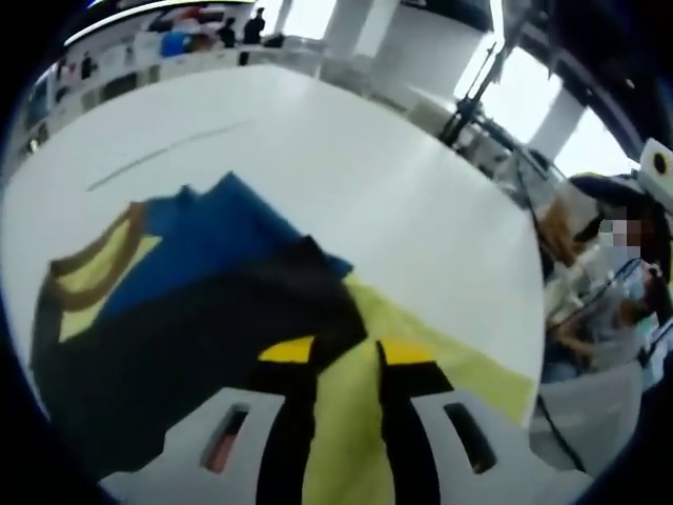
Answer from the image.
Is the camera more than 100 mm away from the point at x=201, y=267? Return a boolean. True
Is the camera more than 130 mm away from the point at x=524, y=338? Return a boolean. True
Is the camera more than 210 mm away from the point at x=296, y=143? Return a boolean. True
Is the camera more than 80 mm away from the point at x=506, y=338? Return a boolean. True
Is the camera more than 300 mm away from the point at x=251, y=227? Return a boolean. False
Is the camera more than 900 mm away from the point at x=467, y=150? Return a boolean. True
